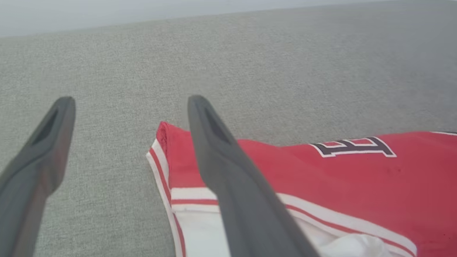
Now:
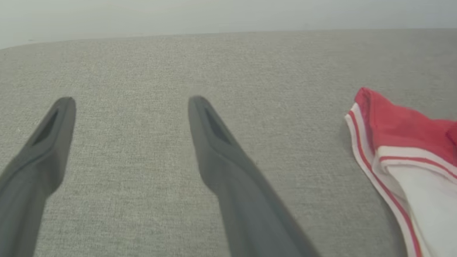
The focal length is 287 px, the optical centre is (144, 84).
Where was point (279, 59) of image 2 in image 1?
[211, 58]
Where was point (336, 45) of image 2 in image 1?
[260, 36]
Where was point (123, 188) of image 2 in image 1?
[77, 241]
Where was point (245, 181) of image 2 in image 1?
on the gripper
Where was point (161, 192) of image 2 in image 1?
[117, 238]
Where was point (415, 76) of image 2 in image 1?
[328, 67]
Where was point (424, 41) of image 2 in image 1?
[332, 25]
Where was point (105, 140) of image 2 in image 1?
hidden
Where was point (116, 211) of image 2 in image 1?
out of view
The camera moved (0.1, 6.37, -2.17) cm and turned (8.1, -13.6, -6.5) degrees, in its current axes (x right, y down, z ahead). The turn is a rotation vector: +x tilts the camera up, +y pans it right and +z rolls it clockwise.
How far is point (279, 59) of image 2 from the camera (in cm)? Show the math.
Same point in image 1: (211, 58)
Lens distortion: small
With the camera's turn undone = (211, 58) rotated by (-8.1, 13.6, 6.5) degrees = (289, 111)
Disparity in y = 111 - 59 = 52 px
Pixels from centre = 111 - 84 = 27 px
Depth = (focal length * move down - pixels from centre * move ahead) / disparity = (287 * 6.37 - 27 * (-2.17)) / 52 = (1828.19 - (-58.59)) / 52 = 1886.78 / 52 = 36.3 cm
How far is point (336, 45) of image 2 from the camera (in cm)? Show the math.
Same point in image 1: (260, 36)
Lens distortion: small
With the camera's turn undone = (260, 36) rotated by (-8.1, 13.6, 6.5) degrees = (351, 93)
Disparity in y = 93 - 45 = 48 px
Pixels from centre = 93 - 84 = 9 px
Depth = (focal length * move down - pixels from centre * move ahead) / disparity = (287 * 6.37 - 9 * (-2.17)) / 48 = (1828.19 - (-19.53)) / 48 = 1847.72 / 48 = 38.5 cm
